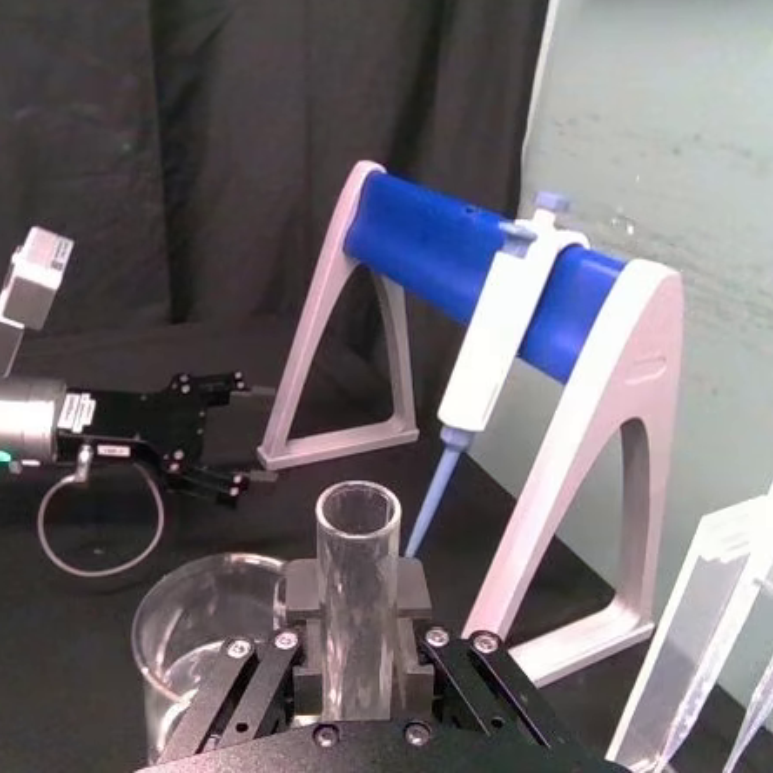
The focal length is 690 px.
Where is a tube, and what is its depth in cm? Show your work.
Location: (357, 512)
Edges: (321, 600), (396, 600)
Size in the image = 396 − 321 = 75 px
Real size ≈ 1.5 cm
Distance = focal length × real size ÷ size in the image = 690 × 1.5 ÷ 75 = 13.8 cm
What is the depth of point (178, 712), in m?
0.279
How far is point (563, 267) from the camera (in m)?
0.375
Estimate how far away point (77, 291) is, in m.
0.888
